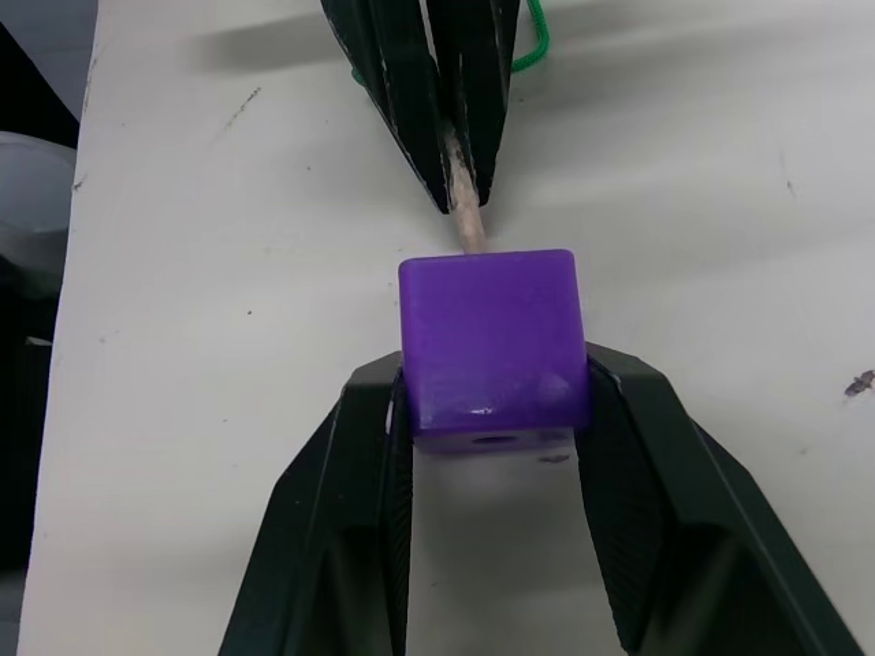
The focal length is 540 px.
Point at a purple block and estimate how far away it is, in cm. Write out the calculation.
Position in the image: (492, 342)
Opposite edges: (404, 357), (584, 346)
Size in pixels = √((584 - 404)² + (357 - 346)²) = 180 px
Physical size ≈ 2.8 cm
Depth = focal length × physical size / size in pixels = 540 × 2.8 / 180 = 8.4 cm
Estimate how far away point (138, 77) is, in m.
0.146
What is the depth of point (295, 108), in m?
0.138
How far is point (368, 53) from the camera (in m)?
0.093
